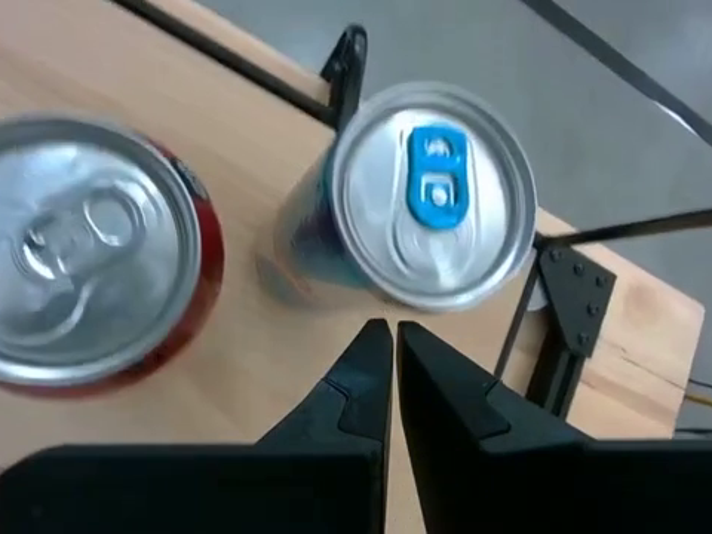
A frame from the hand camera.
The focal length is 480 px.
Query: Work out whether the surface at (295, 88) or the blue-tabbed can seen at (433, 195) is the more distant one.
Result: the surface at (295, 88)
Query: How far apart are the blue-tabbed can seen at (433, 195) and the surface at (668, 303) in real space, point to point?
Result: 34.0 cm
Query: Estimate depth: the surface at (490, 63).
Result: 131.1 cm
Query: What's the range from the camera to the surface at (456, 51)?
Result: 127.9 cm
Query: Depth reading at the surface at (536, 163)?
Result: 132.6 cm
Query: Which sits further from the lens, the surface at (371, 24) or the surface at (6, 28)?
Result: the surface at (371, 24)
